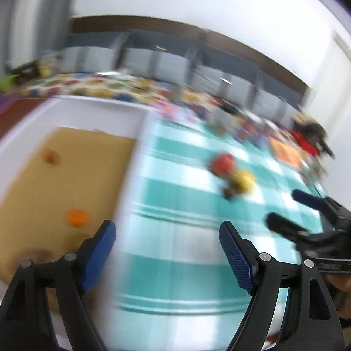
Q1. How far is the red fruit at pixel x=223, y=162 from where the picture was taken (centimeters)?
A1. That's 41.4 centimetres.

Q2. I'm wondering how far the teal checked cloth at pixel x=182, y=275 is from the orange fruit at pixel x=77, y=217. Report lengths in centimeters.
A2. Roughly 20.4 centimetres in a straight line.

Q3. The teal checked cloth at pixel x=182, y=275 and the yellow fruit at pixel x=243, y=180: how much farther off is the second one (centimeters)?
A3. The yellow fruit at pixel x=243, y=180 sits 14.0 centimetres further back.

